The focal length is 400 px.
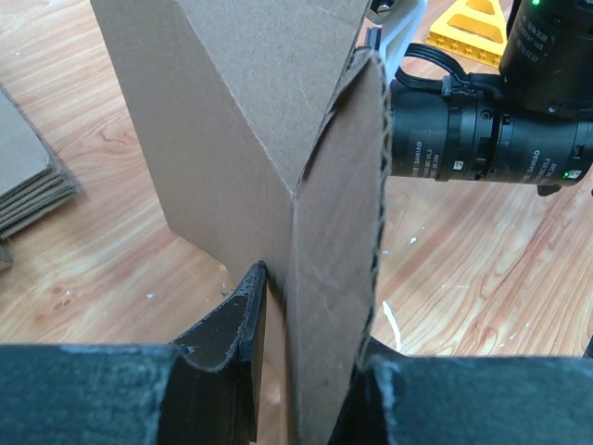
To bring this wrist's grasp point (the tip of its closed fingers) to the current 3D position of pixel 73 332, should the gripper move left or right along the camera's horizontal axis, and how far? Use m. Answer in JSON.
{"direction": "left", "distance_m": 0.129}

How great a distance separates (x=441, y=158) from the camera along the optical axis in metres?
0.22

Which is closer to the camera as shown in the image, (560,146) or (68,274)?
(560,146)

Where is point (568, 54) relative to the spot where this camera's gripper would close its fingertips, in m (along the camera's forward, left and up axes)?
(0.014, -0.115, 0.086)

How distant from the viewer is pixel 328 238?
70 millimetres

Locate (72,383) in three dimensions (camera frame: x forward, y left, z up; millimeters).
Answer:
(31, 18, -13)

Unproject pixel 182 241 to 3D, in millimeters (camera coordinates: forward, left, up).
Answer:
(278, 80, -13)

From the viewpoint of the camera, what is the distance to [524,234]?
33.0 centimetres

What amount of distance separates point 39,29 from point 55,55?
0.141ft

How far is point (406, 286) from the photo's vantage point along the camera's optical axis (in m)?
0.29

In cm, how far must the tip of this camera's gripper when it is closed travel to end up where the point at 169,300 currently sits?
13.5

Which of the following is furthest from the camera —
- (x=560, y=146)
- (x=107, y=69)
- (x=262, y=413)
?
(x=107, y=69)

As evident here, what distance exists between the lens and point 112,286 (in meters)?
0.25

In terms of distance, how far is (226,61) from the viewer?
0.350 ft

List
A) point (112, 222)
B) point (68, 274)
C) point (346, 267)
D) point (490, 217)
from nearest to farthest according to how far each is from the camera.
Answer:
point (346, 267) < point (68, 274) < point (112, 222) < point (490, 217)

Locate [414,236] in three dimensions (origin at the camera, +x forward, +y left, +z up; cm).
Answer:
(31.2, -9.1, -1.1)

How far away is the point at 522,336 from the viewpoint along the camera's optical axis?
283mm

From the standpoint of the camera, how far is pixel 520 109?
202 millimetres

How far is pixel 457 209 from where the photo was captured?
1.092ft

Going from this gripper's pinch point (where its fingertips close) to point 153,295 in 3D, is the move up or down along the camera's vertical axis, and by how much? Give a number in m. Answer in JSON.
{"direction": "down", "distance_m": 0.028}

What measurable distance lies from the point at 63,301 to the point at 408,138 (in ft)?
0.75

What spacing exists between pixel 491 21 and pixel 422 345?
0.39 m

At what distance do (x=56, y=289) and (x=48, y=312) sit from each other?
0.01m

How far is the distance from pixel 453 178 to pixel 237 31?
0.539 feet

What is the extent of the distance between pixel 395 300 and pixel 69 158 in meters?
0.26

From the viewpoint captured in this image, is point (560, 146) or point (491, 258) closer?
point (560, 146)

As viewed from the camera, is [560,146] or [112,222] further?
[112,222]
